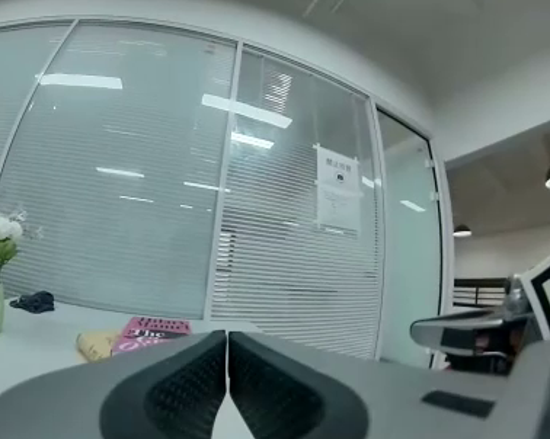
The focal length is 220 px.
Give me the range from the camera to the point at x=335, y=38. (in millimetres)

Its depth is about 1741 millimetres.

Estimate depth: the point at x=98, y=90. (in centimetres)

Roughly 79.0 centimetres.

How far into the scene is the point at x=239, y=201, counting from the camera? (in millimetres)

I'd say 1019 millimetres.

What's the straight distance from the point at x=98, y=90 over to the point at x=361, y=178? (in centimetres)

Looks like 162.3 centimetres.

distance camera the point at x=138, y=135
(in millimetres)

Estimated at 857 millimetres.

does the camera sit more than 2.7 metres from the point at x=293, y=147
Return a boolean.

False

